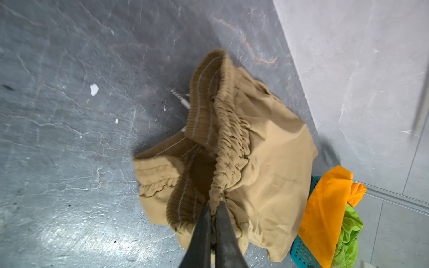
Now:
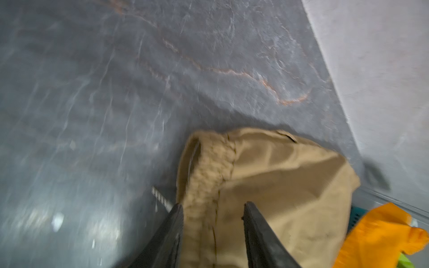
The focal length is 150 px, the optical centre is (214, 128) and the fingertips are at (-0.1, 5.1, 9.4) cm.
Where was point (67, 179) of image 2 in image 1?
[106, 56]
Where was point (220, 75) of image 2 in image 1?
[214, 20]
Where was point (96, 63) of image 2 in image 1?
out of view
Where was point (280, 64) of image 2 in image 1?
[255, 28]
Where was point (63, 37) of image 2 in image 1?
out of view
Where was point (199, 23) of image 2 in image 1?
out of view
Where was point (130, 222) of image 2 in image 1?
[144, 112]
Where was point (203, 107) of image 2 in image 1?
[202, 40]
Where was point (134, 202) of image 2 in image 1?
[149, 96]
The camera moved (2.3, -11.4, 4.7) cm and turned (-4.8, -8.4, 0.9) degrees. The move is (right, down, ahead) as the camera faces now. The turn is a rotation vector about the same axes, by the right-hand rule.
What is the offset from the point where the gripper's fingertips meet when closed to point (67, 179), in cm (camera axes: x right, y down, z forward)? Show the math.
In image 1: (106, 56)
Lens distortion: small
Corrected for the turn = (106, 56) rotated by (4.8, 8.4, -0.9) degrees = (132, 49)
Disparity in y = 49 − 179 = -130 px
Pixels from centre = 49 − 128 = -79 px
Depth = (focal length × move down − pixels from centre × move ahead) / disparity = (150 × (-11.4) − (-79) × 4.7) / (-130) = (-1710 − (-371.3)) / (-130) = -1338.7 / (-130) = 10.3 cm
Right of the camera ≈ -10.1 cm
Down from the camera ≈ 3.3 cm
From the fingertips = (right, down, depth) − fingertips = (-10.1, 3.3, 10.3) − (-0.1, 5.1, 9.4) = (-10.0, -1.8, 0.9) cm
Between the fingers? no
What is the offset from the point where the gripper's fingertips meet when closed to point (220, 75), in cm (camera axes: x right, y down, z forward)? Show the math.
In image 1: (214, 20)
Lens distortion: small, but non-square pixels can throw off triangulation
Depth ≈ 15.9 cm
Right of the camera ≈ 0.7 cm
Down from the camera ≈ -5.2 cm
From the fingertips = (right, down, depth) − fingertips = (0.7, -5.2, 15.9) − (-0.1, 5.1, 9.4) = (0.8, -10.3, 6.5) cm
Between the fingers? no
